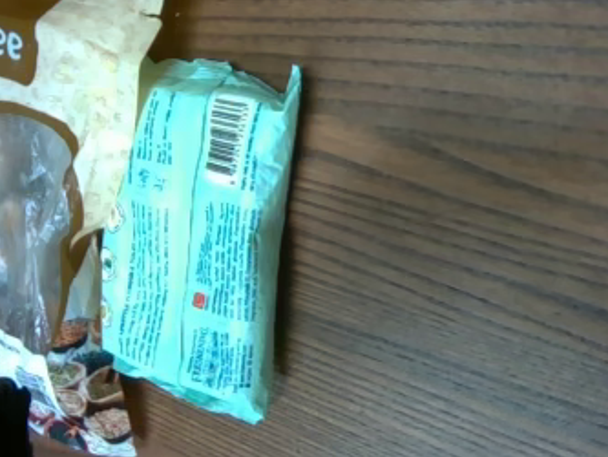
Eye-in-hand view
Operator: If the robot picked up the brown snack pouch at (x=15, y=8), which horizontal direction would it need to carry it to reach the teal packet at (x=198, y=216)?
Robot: Right.
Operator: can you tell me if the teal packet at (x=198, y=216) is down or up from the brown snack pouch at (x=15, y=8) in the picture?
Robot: Down.
